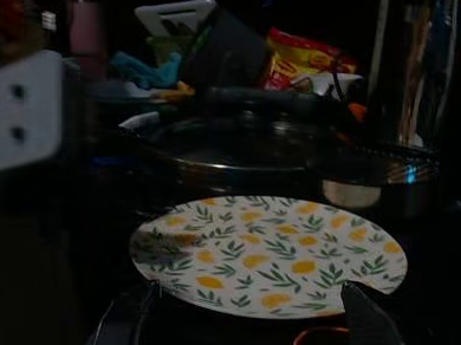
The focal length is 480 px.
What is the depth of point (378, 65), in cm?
47.7
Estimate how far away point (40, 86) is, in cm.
19.9
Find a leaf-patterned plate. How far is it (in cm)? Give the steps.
Pixel: (242, 255)
Edges: (132, 257), (406, 257)
Size in the image = 406 − 132 = 274 px
Actual size ≈ 18.0 cm
Distance from the camera = focal length × actual size ÷ size in the image = 480 × 18.0 ÷ 274 = 31.5 cm
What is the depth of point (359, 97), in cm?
65.3
